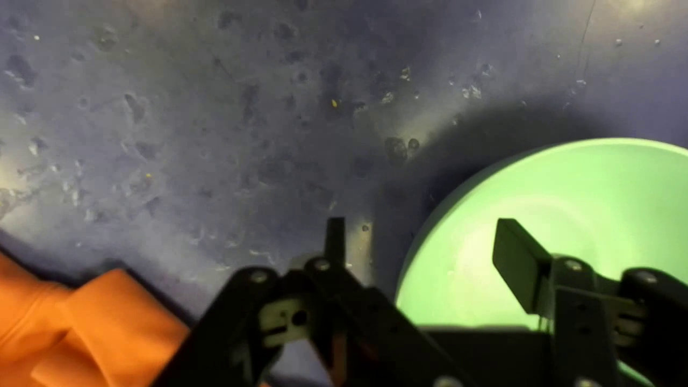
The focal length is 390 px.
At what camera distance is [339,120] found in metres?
0.214

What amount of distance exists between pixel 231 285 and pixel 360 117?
5.07 inches

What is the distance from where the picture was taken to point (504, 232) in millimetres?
153

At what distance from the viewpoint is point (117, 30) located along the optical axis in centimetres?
20.4

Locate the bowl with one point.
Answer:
(618, 193)

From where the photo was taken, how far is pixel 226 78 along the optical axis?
0.687 ft

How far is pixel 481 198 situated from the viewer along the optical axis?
209mm

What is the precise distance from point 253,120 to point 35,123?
11.9 cm

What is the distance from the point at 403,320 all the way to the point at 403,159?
0.138 m

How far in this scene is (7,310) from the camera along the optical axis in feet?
0.695

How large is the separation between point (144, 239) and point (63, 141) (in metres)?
0.068

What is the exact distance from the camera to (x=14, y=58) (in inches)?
8.16

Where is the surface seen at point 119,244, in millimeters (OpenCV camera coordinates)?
(-131, 29, 227)

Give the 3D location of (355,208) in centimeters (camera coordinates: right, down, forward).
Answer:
(0.5, 0.8, 22.4)

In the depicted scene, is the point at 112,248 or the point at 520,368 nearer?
the point at 520,368

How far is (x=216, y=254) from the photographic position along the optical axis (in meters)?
0.228

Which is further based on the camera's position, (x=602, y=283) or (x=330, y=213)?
(x=330, y=213)
